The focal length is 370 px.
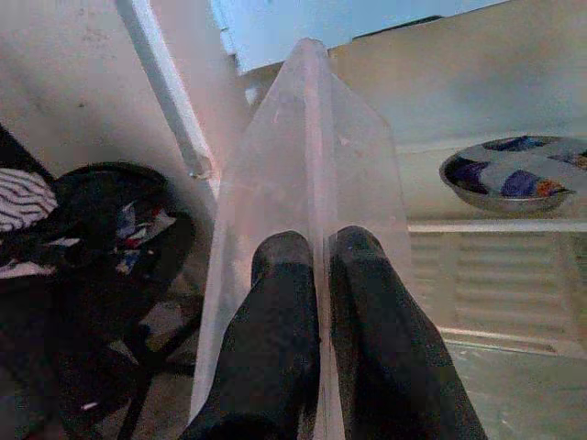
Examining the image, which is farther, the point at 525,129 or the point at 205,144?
the point at 525,129

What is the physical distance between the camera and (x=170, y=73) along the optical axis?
31.9 cm

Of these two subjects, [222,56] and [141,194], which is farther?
[141,194]

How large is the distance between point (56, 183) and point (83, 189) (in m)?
0.069

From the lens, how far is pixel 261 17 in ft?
1.078

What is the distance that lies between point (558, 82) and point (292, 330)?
53.9cm

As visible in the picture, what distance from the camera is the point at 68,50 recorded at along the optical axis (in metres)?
0.935

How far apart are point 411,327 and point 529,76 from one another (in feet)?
1.714

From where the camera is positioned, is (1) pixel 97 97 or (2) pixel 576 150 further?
(1) pixel 97 97

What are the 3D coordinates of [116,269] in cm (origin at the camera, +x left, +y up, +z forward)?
(37.7, -11.6, 79.9)

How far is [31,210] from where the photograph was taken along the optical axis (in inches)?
32.17

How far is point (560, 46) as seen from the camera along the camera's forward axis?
0.432 meters

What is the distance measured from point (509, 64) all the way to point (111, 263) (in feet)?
2.627

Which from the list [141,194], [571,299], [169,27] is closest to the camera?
[169,27]

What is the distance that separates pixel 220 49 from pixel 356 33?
136 mm

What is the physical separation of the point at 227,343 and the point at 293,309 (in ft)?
0.041

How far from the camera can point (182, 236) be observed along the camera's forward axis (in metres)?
0.968

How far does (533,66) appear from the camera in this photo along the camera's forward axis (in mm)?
453

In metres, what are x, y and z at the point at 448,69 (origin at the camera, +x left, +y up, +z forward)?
(-0.212, 0.196, 0.495)

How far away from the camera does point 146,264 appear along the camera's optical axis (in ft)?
2.768

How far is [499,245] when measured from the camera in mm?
519

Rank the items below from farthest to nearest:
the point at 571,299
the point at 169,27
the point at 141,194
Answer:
the point at 141,194 → the point at 571,299 → the point at 169,27

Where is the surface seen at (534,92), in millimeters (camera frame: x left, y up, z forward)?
(-307, 155, 466)
